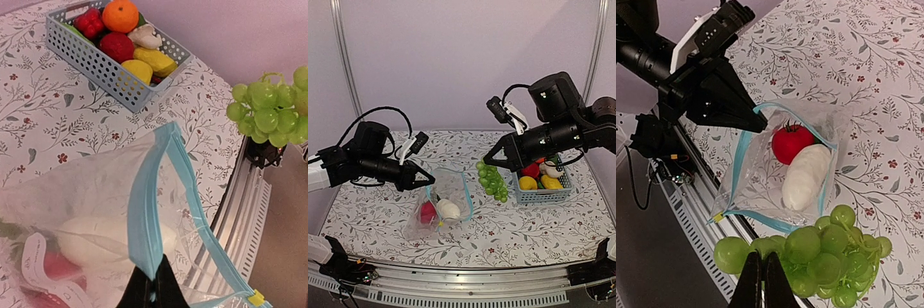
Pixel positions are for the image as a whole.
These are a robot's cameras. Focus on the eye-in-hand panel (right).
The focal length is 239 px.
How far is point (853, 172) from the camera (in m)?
0.409
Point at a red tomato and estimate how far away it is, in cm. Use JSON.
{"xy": [791, 142], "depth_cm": 40.3}
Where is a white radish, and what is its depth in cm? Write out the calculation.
Pixel: (807, 175)
Edges: (788, 169), (822, 184)
Size in pixels = √((822 − 788)² + (184 − 169)²) = 37 px
Actual size ≈ 5.5 cm
Distance from the camera = focal length × actual size / size in pixels = 239 × 5.5 / 37 = 35.5 cm
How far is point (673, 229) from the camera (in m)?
0.516
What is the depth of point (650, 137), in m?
0.487
